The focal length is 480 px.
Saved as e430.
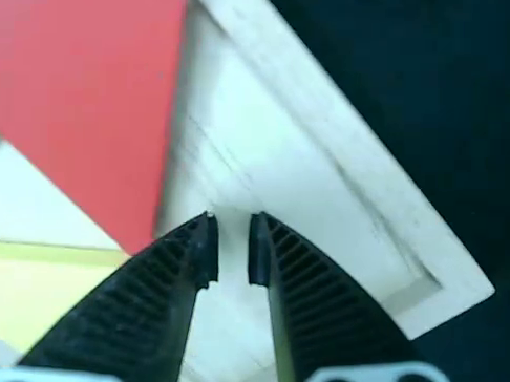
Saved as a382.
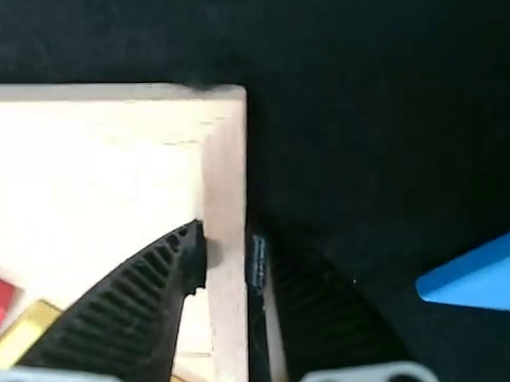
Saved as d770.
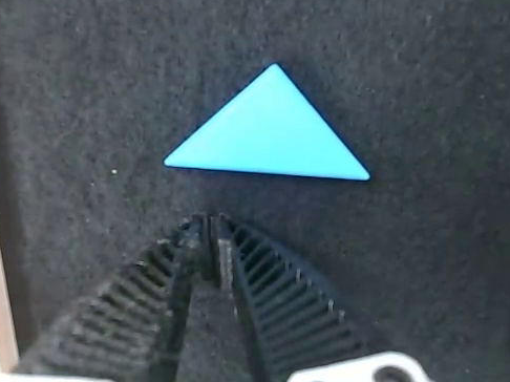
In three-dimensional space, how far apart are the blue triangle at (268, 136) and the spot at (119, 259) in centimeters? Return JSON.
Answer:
{"estimate_cm": 5.3}
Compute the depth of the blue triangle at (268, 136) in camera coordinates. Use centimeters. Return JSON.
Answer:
{"estimate_cm": 10.8}
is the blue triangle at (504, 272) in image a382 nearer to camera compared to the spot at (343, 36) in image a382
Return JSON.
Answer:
{"estimate": false}
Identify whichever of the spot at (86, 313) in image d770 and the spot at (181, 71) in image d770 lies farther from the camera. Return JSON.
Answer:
{"estimate": "spot at (181, 71) in image d770"}
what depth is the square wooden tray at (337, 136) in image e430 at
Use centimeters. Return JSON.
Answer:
{"estimate_cm": 11.0}
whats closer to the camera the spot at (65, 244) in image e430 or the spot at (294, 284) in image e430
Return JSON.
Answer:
{"estimate": "spot at (294, 284) in image e430"}
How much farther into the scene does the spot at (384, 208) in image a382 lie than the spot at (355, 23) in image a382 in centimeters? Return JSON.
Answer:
{"estimate_cm": 2.5}
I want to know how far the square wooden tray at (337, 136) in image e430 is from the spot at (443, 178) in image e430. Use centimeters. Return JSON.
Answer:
{"estimate_cm": 3.1}
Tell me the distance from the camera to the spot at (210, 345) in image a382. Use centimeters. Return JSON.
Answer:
{"estimate_cm": 14.7}
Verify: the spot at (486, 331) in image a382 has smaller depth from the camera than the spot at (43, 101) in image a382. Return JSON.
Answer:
{"estimate": false}
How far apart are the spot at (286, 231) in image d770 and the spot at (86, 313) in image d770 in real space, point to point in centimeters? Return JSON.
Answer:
{"estimate_cm": 5.3}
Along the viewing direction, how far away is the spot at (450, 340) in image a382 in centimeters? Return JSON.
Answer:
{"estimate_cm": 14.3}
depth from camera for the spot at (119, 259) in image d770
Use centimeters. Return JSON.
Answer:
{"estimate_cm": 12.6}
